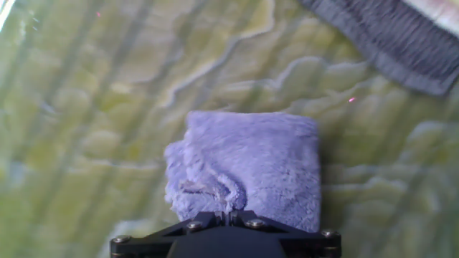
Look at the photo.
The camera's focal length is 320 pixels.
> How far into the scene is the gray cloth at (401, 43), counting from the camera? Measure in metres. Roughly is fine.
approx. 0.27 m
